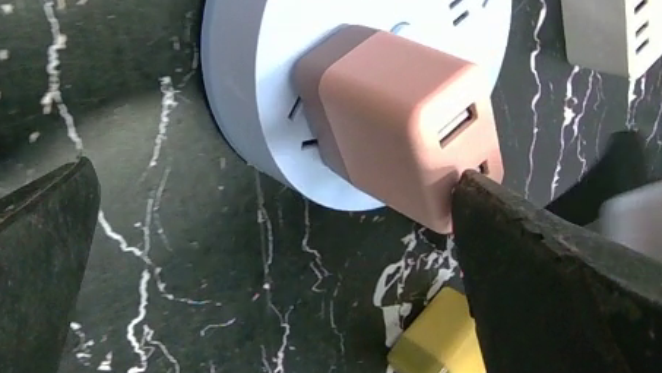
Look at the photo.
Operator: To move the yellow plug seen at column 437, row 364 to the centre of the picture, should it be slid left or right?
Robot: left
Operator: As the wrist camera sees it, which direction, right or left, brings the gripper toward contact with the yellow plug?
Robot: right
